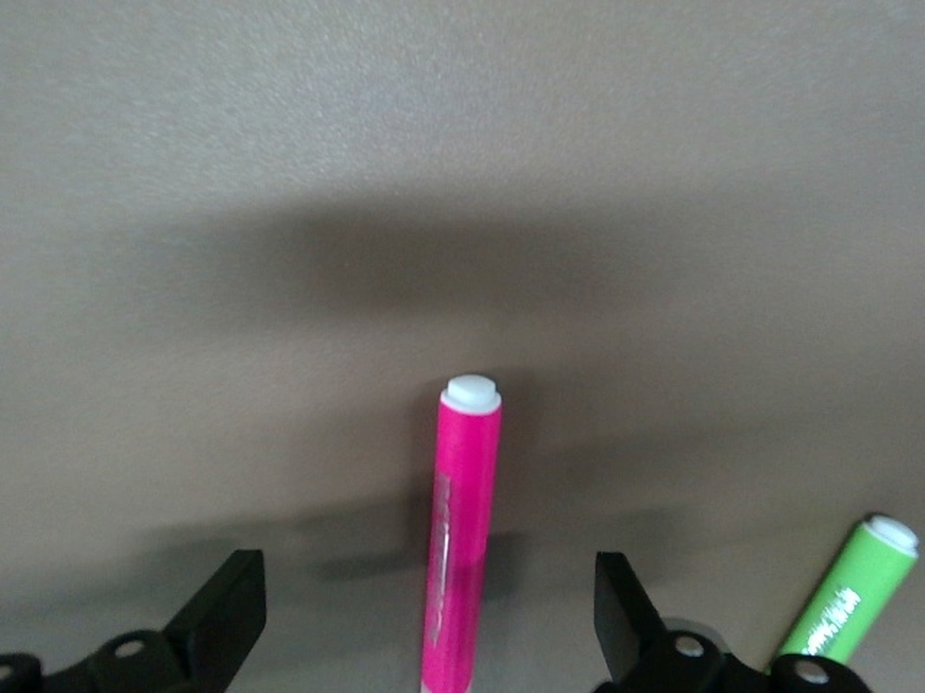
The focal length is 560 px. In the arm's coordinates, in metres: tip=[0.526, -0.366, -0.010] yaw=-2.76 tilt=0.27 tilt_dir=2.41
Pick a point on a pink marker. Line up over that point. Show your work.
Pink marker: at (466, 536)
Where the gripper would land: (431, 564)
Error right in the picture ≈ 0.010 m
Error up in the picture ≈ 0.019 m
Picture right, in the arm's axes = (cos(yaw), sin(yaw)) = (cos(-2.76), sin(-2.76)) = (-0.928, -0.372)
Picture up, in the arm's axes = (-sin(yaw), cos(yaw)) = (0.372, -0.928)
Move = error right * picture right + error up * picture up = 0.010 * (-0.928, -0.372) + 0.019 * (0.372, -0.928) = (-0.002, -0.021) m
Goal = tip + move = (0.526, -0.366) + (-0.002, -0.021) = (0.524, -0.387) m
Distance to move = sqrt((-0.002)^2 + (-0.021)^2) = 0.021 m
Lined up already (within 0.02 m)? 0.021 >= 0.02, so no
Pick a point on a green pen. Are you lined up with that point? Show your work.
Green pen: at (850, 592)
Where the gripper would land: (431, 564)
Error right in the picture ≈ 0.132 m
Error up in the picture ≈ -0.018 m
Picture right, in the arm's axes = (cos(yaw), sin(yaw)) = (cos(-2.76), sin(-2.76)) = (-0.928, -0.372)
Picture up, in the arm's axes = (-sin(yaw), cos(yaw)) = (0.372, -0.928)
Move = error right * picture right + error up * picture up = 0.132 * (-0.928, -0.372) + (-0.018) * (0.372, -0.928) = (-0.129, -0.032) m
Goal = tip + move = (0.526, -0.366) + (-0.129, -0.032) = (0.397, -0.398) m
Distance to move = sqrt((-0.129)^2 + (-0.032)^2) = 0.133 m
Lined up (within 0.02 m)? 0.133 >= 0.02, so no
